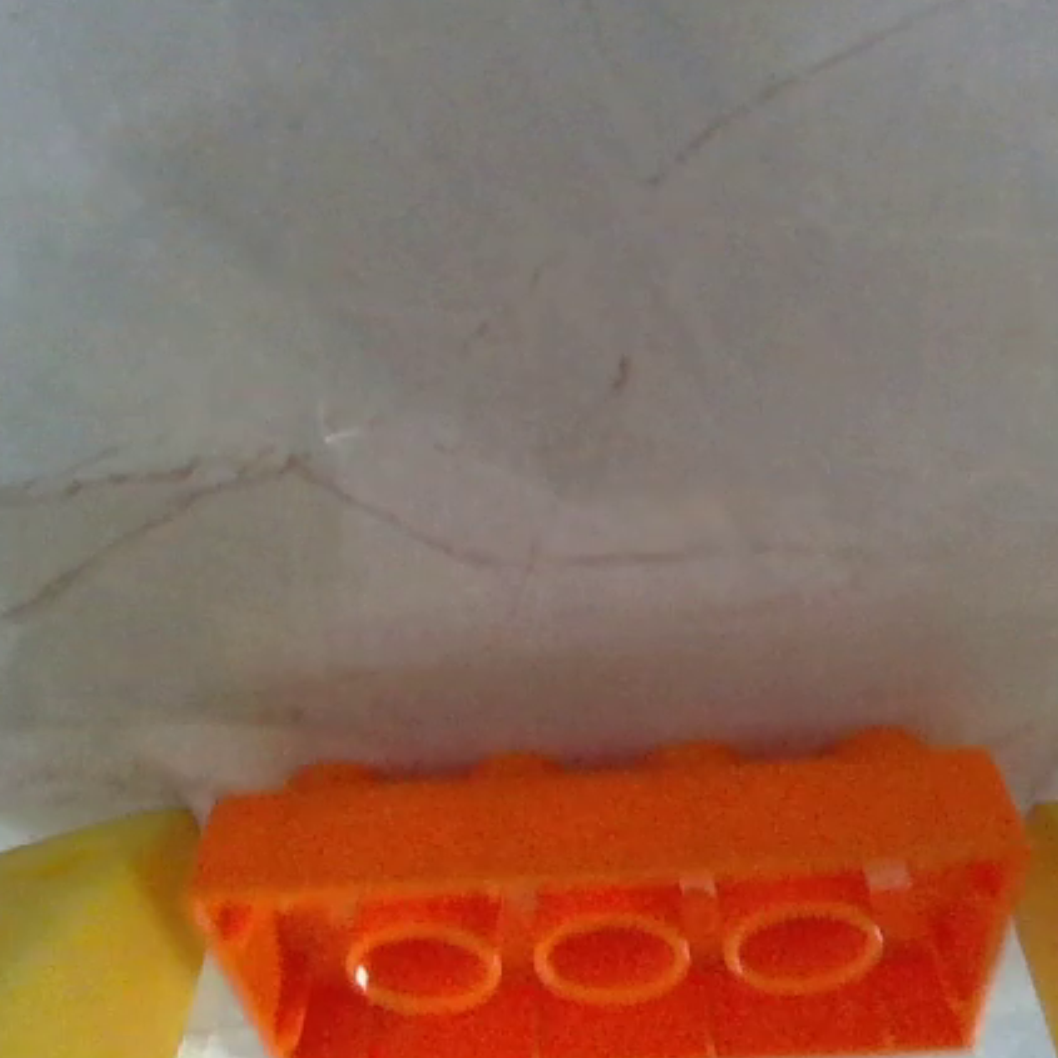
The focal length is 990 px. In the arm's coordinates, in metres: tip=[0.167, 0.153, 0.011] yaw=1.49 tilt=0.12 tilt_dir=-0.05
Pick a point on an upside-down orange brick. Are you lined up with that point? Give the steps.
Upside-down orange brick: at (605, 898)
Going straight down, the gripper lands at: (608, 858)
Gap right in the picture ≈ -0.001 m
Gap up in the picture ≈ 0.007 m (measured in the arm's xy plane; from this camera angle, the point appears below the landing spot)
Picture right, in the arm's axes = (cos(yaw), sin(yaw)) = (cos(1.49), sin(1.49)) = (0.081, 0.997)
Picture up, in the arm's axes = (-sin(yaw), cos(yaw)) = (-0.997, 0.081)
Move = gap right × picture right + gap up × picture up = -0.001 × (0.081, 0.997) + 0.007 × (-0.997, 0.081) = (-0.007, 0.000) m
Goal = tip + move = (0.167, 0.153) + (-0.007, 0.000) = (0.160, 0.153) m
Distance to move = √((-0.007)² + 0.000²) = 0.007 m
Lined up (within 0.02 m)? 0.007 < 0.02, so yes
